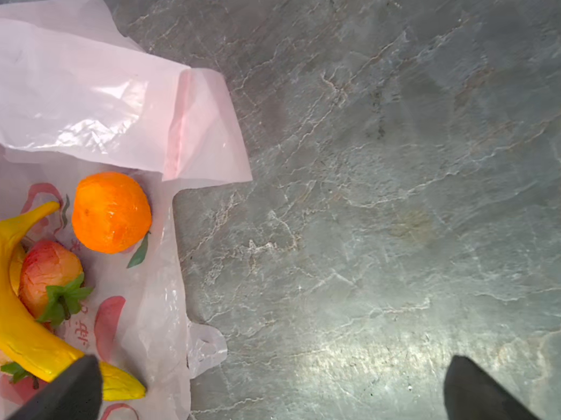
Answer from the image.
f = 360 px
<question>If a spotlight sweeping sideways lit the yellow banana first and then the orange tangerine at (111, 212), which way was it moving, left or right?</question>
<answer>right</answer>
<question>If a tool must reach the orange tangerine at (111, 212) from the side facing the yellow banana, is that left or right, from the camera's view?</question>
<answer>left</answer>
<question>Which side of the image, right or left, is nearer to the red strawberry at (47, 270)?</question>
<answer>left</answer>
<question>If the picture were flipped upside down, would the yellow banana be above the orange tangerine at (111, 212)?</question>
<answer>yes</answer>
